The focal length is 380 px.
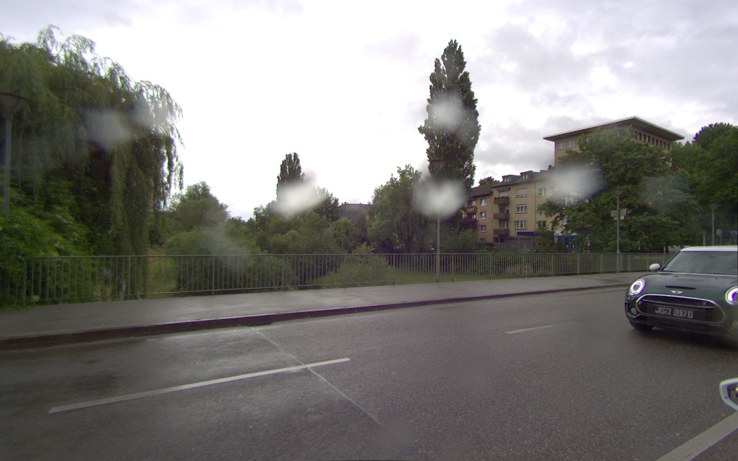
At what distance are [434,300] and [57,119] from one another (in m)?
11.6

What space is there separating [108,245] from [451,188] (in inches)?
2120

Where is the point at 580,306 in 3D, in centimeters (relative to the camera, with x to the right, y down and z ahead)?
(485, 163, 878)

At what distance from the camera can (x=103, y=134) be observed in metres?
12.2

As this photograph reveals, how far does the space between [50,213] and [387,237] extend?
64841 millimetres

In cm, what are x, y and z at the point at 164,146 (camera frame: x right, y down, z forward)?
(-807, -323, 1471)

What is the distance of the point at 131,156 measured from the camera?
44.8 ft

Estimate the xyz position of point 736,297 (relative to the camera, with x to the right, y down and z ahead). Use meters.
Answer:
(5.24, 0.89, 5.45)

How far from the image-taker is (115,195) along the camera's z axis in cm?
1218

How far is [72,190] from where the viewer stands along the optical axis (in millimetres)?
11995

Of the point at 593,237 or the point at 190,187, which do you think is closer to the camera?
the point at 593,237

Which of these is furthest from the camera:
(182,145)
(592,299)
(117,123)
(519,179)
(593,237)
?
(519,179)

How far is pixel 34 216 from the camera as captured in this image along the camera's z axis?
1033 cm

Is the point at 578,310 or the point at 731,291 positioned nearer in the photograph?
the point at 731,291

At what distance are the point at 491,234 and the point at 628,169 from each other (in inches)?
1460

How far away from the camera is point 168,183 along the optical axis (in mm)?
14537

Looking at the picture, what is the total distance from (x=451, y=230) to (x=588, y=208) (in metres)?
27.6

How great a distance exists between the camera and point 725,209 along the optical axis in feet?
154

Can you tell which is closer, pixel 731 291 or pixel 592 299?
pixel 731 291

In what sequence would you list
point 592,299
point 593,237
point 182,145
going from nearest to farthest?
point 592,299
point 182,145
point 593,237

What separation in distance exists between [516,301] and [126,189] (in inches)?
522

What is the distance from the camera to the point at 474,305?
8.80 meters

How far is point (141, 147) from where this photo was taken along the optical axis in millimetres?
13866
